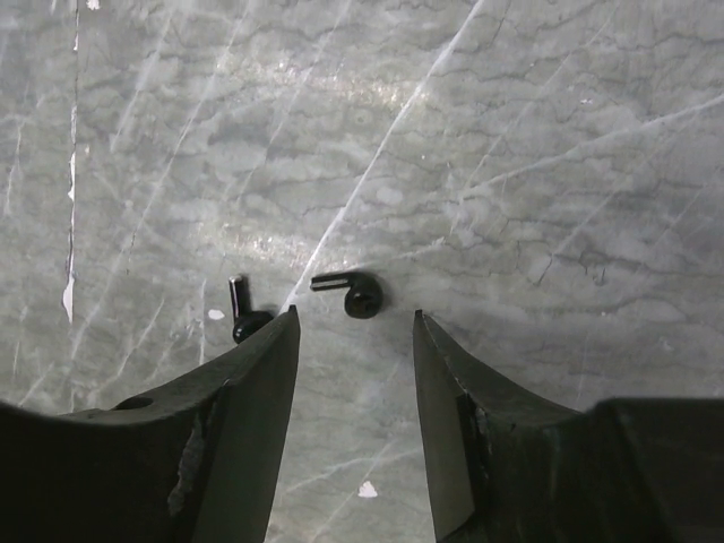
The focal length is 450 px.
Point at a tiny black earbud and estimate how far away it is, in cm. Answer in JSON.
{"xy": [365, 296], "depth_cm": 17.3}
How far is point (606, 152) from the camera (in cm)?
14.7
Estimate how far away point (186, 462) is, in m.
0.062
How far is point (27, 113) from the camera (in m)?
0.209
